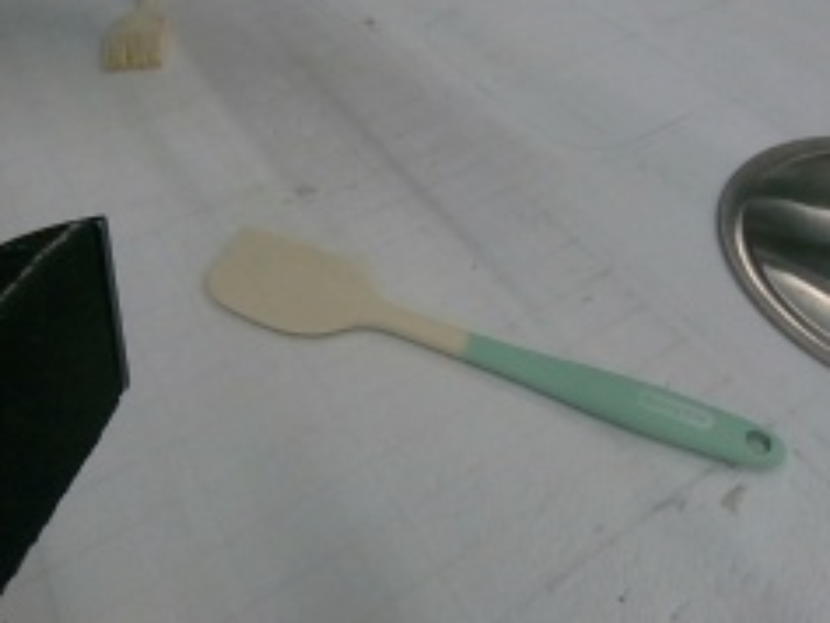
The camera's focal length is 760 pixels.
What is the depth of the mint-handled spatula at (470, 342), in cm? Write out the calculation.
Real size ≈ 20.7 cm
Opposite edges: (215, 263), (777, 439)
Apparent size = sqrt((777 - 215)^2 + (439 - 263)^2) = 589 px
Depth = focal length * real size / apparent size = 760 * 20.7 / 589 = 26.7 cm
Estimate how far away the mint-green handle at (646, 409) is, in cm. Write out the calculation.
Real size ≈ 10.3 cm
Opposite edges: (468, 350), (783, 455)
Apparent size = sqrt((783 - 468)^2 + (455 - 350)^2) = 332 px
Depth = focal length * real size / apparent size = 760 * 10.3 / 332 = 23.6 cm
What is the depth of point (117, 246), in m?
0.310
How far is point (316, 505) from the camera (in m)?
0.229
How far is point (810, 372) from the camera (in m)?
0.261
